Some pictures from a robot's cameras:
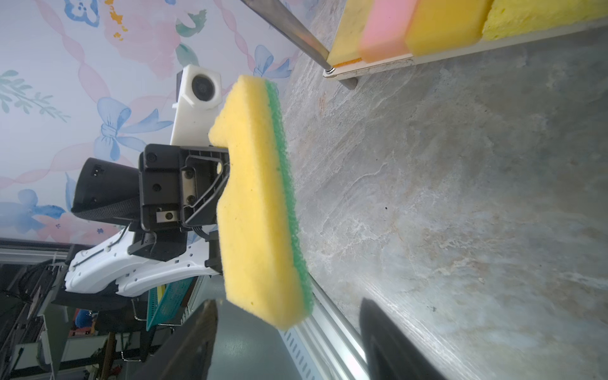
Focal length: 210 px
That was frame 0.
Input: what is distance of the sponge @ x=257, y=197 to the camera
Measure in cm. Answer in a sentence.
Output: The estimated depth of the sponge @ x=257, y=197 from the camera is 11.1 cm.
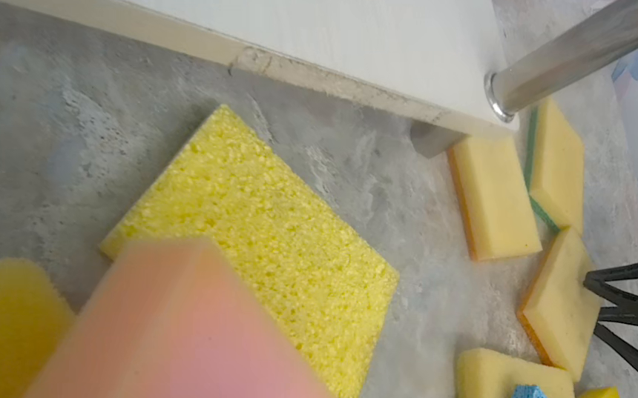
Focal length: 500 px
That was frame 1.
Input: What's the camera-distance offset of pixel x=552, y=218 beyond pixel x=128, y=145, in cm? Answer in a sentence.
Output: The distance from the camera to pixel x=552, y=218 minus the distance to pixel x=128, y=145 comes out to 18.9 cm.
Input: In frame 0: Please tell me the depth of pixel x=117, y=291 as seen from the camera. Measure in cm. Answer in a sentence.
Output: The camera is separated from pixel x=117, y=291 by 40.1 cm.
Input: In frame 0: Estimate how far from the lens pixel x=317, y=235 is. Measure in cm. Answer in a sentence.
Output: Pixel x=317, y=235 has a depth from the camera of 41.7 cm.
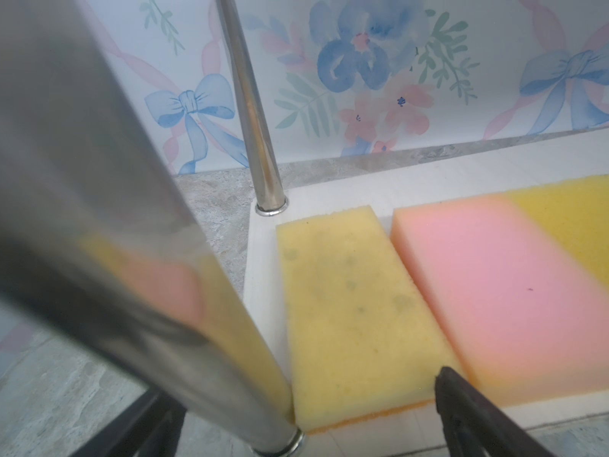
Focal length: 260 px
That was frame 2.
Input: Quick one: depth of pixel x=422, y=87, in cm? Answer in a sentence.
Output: The camera sees pixel x=422, y=87 at a depth of 38.3 cm.
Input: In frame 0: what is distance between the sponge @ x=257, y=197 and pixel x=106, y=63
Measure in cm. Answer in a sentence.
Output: Going straight from the sponge @ x=257, y=197 to pixel x=106, y=63 covers 58.2 cm.
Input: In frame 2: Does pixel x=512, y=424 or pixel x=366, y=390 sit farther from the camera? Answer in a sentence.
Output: Depth comparison of pixel x=512, y=424 and pixel x=366, y=390: the farther is pixel x=366, y=390.
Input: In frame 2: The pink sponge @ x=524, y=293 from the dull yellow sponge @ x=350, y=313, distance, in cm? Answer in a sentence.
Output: Measured point to point, the pink sponge @ x=524, y=293 and the dull yellow sponge @ x=350, y=313 are 7.8 cm apart.
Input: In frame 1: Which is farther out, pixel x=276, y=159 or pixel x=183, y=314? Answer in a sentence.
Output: Between pixel x=276, y=159 and pixel x=183, y=314, the greater distance from the camera belongs to pixel x=276, y=159.
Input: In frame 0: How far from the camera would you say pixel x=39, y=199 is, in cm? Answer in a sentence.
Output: The camera is separated from pixel x=39, y=199 by 50.0 cm.
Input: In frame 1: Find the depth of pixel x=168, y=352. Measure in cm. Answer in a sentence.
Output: The camera depth at pixel x=168, y=352 is 13.7 cm.
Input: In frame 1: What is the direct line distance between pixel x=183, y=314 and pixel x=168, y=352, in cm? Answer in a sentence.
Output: Measured in 3D, the distance from pixel x=183, y=314 to pixel x=168, y=352 is 1.0 cm.
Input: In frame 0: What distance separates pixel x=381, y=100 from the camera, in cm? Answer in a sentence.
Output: Pixel x=381, y=100 appears at a camera distance of 37.2 cm.
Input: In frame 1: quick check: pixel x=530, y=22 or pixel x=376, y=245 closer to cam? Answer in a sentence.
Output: Comparing pixel x=530, y=22 with pixel x=376, y=245, the nearer to the camera is pixel x=376, y=245.
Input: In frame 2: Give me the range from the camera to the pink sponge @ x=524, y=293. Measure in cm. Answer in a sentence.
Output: The pink sponge @ x=524, y=293 sits 11.1 cm from the camera.
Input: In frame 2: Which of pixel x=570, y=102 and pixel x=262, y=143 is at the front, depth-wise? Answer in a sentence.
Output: Of pixel x=570, y=102 and pixel x=262, y=143, nearest the camera position is pixel x=262, y=143.
